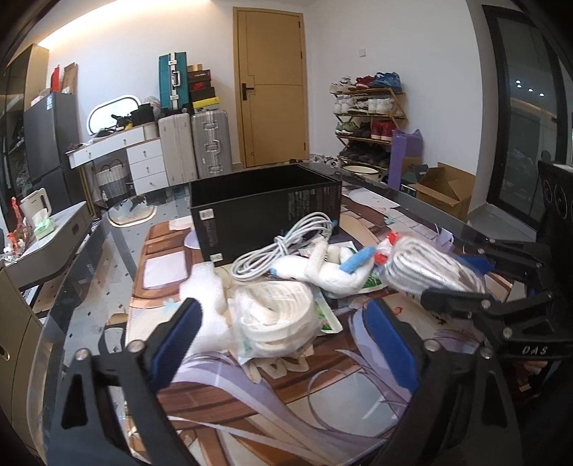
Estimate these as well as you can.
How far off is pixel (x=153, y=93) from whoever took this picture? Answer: 162.6 cm
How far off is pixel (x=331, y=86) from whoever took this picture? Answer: 167.5 cm
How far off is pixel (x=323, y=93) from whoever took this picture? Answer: 218.3 cm
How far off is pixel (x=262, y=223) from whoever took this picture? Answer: 23.8 cm
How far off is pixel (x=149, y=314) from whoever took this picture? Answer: 17.3 cm
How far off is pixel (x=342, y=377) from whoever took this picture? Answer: 12.5 cm
